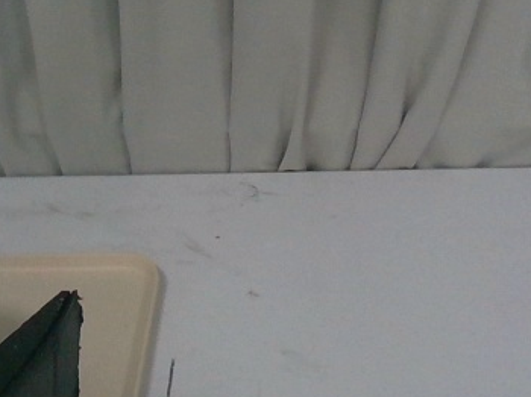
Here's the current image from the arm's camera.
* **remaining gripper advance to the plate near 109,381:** 0.196 m
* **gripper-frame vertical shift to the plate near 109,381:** 0.259 m down
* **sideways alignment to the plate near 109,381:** 0.104 m to the left
